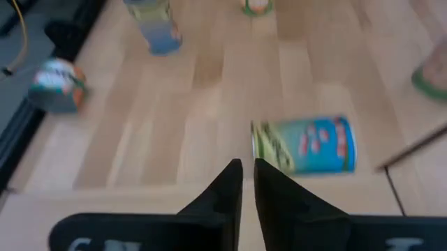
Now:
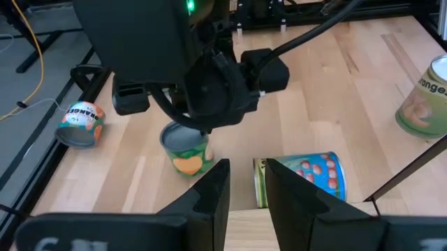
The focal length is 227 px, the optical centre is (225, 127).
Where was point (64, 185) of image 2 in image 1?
[44, 154]
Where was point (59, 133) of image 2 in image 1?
[33, 98]
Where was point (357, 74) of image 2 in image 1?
[370, 28]
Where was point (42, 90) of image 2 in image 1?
[27, 56]
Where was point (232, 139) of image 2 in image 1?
[228, 103]
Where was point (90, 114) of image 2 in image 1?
[67, 76]
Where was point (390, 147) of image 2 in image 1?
[403, 111]
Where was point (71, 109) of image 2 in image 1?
[44, 70]
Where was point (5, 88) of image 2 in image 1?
out of view
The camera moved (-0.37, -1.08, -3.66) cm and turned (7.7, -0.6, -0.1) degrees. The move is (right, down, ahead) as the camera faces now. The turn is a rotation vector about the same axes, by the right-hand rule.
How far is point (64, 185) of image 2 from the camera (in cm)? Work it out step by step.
In image 1: (44, 154)
Lens distortion: small
With the camera's turn undone = (44, 154) rotated by (-7.7, 0.6, 0.1) degrees = (43, 185)
Disparity in x = 43 − 64 = -21 px
Pixels from centre = 43 − 225 = -182 px
Depth = (focal length × move right − pixels from centre × move ahead) / disparity = (227 × (-0.37) − (-182) × (-3.66)) / (-21) = (-83.99 − 666.12) / (-21) = -750.11 / (-21) = 35.7 cm
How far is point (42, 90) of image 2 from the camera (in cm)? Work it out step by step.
In image 1: (27, 56)
Lens distortion: small
With the camera's turn undone = (27, 56) rotated by (-7.7, 0.6, 0.1) degrees = (37, 88)
Disparity in x = 37 − 42 = -5 px, too small to triangulate
Estimated depth ≈ 202.6 cm
